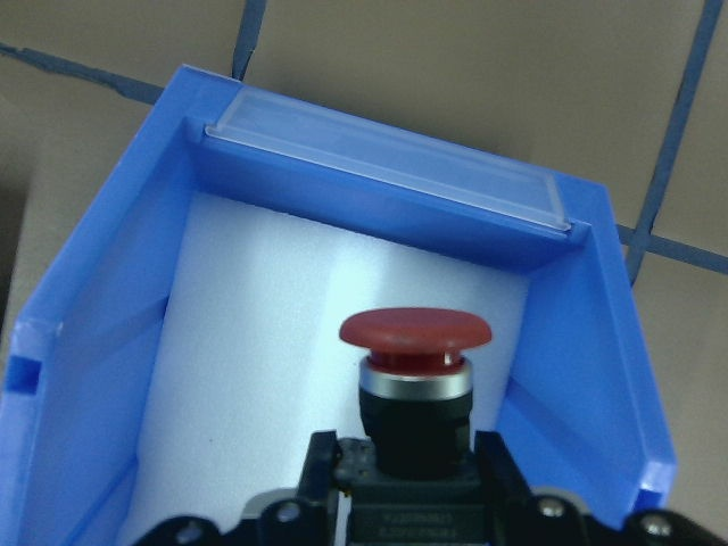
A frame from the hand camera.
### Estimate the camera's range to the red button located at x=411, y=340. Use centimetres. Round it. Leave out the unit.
14

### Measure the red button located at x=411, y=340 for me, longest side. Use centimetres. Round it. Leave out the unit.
4

